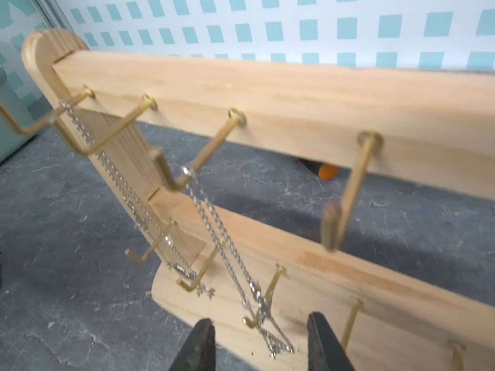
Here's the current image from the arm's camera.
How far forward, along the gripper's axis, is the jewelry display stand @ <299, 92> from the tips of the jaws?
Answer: approximately 0.017 m
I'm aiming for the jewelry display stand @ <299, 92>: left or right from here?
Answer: right
